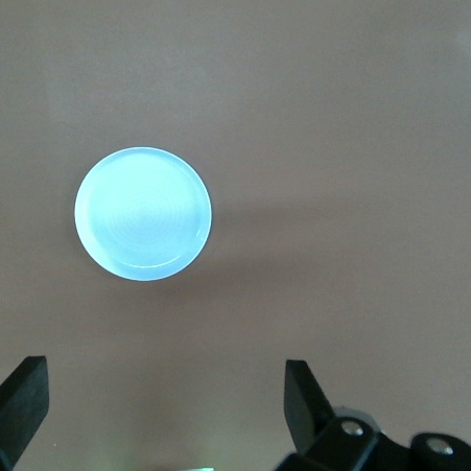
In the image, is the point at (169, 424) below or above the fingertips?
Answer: The point at (169, 424) appears below the fingertips in the image.
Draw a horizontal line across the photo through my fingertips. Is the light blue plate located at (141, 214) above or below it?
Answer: In the photo, the light blue plate located at (141, 214) is above the fingertips.
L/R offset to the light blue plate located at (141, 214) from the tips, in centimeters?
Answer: Maybe 6.2 centimeters left.
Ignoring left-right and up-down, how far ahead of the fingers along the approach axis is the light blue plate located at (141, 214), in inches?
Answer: The light blue plate located at (141, 214) is 16.0 inches ahead.
